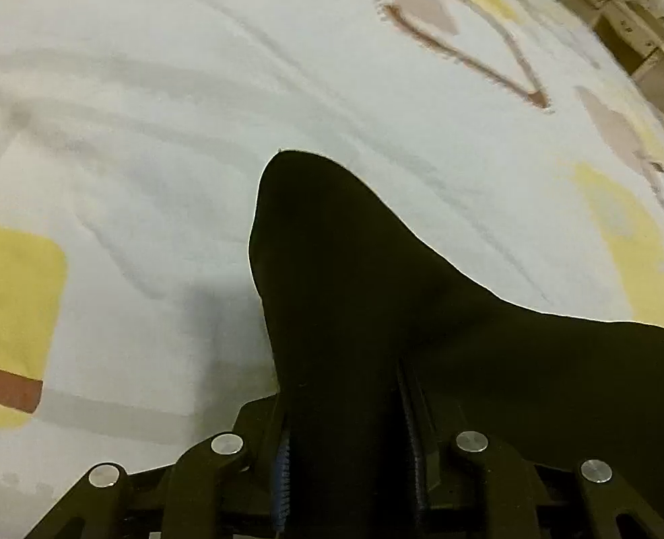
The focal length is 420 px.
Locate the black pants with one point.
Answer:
[412,321]

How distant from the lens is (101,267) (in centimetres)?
13.7

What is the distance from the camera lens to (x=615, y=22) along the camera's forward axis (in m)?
1.614

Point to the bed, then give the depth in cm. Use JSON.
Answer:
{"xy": [142, 93], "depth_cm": 18.2}

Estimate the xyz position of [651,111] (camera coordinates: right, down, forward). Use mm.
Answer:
(923, -456, 860)

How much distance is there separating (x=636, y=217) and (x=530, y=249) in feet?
0.824

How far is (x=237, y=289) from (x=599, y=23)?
2694 mm

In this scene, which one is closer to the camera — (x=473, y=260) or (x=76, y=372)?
(x=76, y=372)

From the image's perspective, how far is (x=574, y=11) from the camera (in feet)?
6.317

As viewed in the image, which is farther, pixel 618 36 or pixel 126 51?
pixel 618 36

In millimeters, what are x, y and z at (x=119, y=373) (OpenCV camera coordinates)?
(-72, 35, 123)

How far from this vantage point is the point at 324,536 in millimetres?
83

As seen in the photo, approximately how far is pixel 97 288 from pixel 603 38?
2.669 meters

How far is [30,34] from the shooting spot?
17.0cm

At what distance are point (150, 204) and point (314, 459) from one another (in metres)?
0.121

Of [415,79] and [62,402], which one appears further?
[415,79]

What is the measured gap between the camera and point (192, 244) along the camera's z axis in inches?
6.17

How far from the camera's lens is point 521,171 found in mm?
288

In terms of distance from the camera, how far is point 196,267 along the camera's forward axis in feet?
0.502
